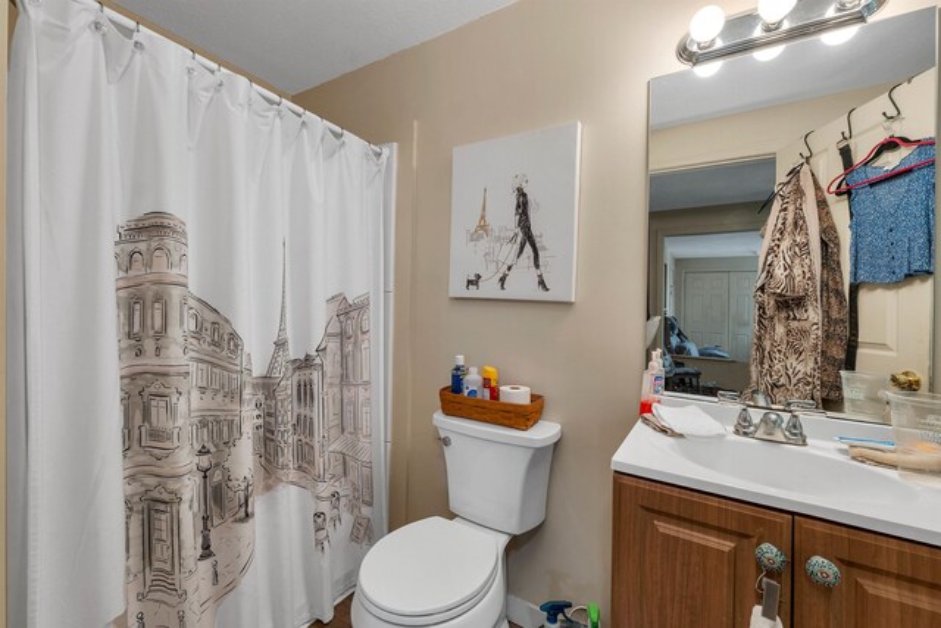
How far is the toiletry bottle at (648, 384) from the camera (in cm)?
131.7
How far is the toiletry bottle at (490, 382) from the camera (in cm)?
158.3
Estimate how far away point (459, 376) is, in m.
1.639
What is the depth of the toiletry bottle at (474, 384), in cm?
160.0
